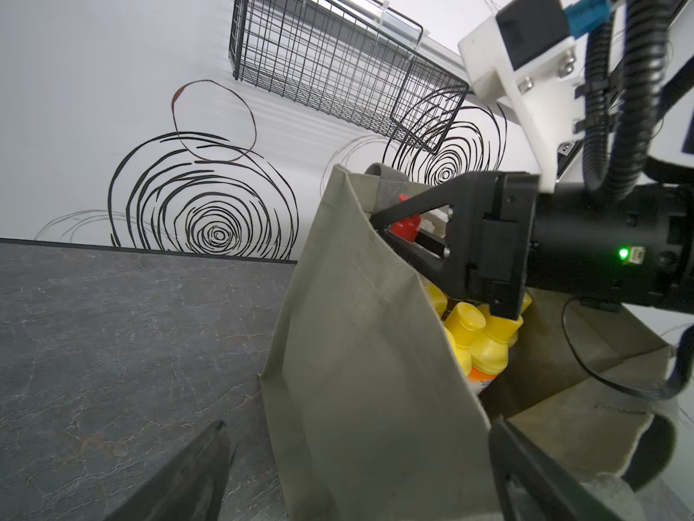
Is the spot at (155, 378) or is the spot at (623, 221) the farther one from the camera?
the spot at (155, 378)

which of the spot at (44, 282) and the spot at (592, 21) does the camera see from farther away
the spot at (44, 282)

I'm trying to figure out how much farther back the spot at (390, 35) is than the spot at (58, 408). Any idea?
approx. 128 mm

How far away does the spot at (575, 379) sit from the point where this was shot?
approx. 264 mm

